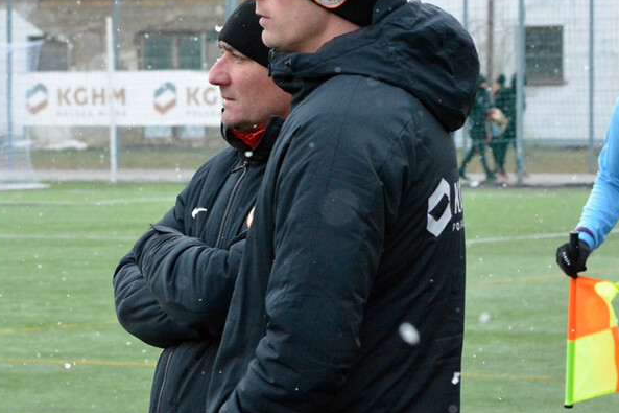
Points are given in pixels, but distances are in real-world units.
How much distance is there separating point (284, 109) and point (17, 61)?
177ft

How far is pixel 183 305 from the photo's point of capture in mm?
5975

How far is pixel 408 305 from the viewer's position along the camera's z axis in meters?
5.24

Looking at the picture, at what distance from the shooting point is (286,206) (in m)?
5.12

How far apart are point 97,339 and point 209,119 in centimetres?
3735

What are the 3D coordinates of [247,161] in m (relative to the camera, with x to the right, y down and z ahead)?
(-0.12, -0.09, 6.25)

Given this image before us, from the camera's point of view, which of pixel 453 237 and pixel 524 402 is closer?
pixel 453 237

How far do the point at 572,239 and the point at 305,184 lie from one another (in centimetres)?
642

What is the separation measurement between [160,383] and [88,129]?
181 ft

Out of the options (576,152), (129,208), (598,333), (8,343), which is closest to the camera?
(598,333)

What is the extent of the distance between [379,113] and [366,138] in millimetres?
76

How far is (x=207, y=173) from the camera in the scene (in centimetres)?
666

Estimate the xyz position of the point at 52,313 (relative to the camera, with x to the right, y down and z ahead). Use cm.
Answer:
(-190, 79, 2354)

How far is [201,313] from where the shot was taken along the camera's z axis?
5.95 metres

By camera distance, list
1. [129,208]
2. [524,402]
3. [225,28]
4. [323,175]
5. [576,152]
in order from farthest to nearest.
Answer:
[576,152] > [129,208] > [524,402] > [225,28] > [323,175]

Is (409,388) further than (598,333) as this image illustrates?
No

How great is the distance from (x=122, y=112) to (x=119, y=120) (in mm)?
164

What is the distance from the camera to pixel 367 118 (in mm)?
5085

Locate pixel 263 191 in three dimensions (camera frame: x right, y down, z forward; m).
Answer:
(-0.08, -0.02, 5.26)

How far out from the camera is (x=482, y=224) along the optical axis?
39.6 meters

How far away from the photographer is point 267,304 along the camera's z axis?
16.8 ft

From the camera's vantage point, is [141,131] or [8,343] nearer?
[8,343]

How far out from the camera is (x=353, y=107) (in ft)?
16.7
